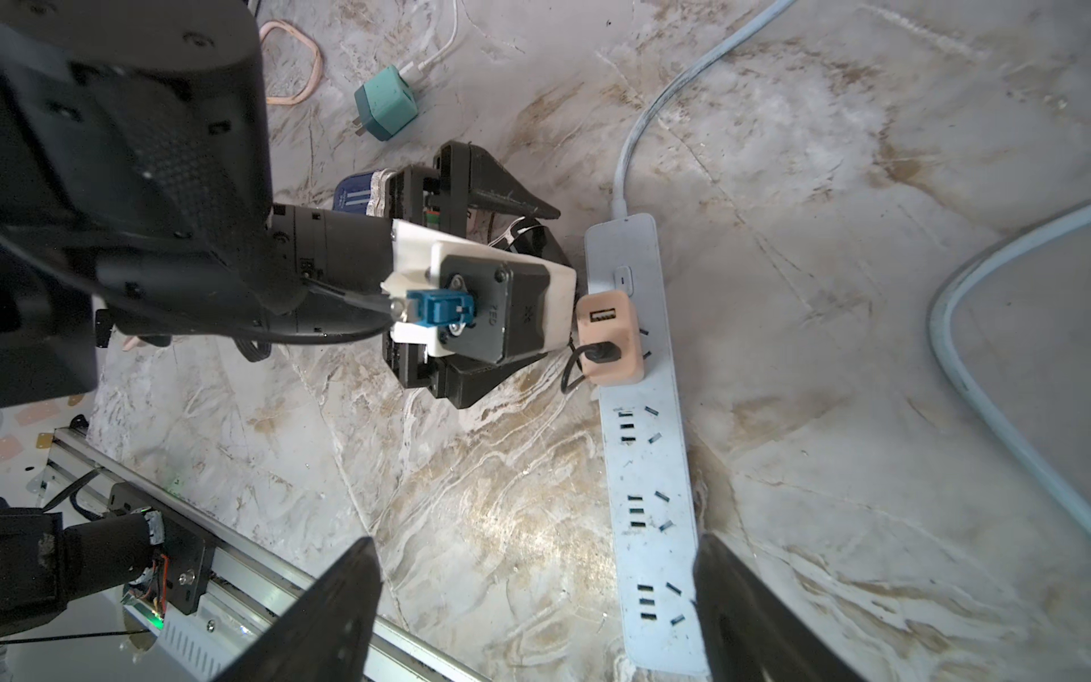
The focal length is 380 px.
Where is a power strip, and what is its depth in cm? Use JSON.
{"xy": [642, 413], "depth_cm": 21.1}
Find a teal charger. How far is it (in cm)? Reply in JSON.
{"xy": [388, 109], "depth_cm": 33.4}
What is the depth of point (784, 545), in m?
0.202
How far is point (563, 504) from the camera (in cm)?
25.0
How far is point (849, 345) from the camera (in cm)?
20.2
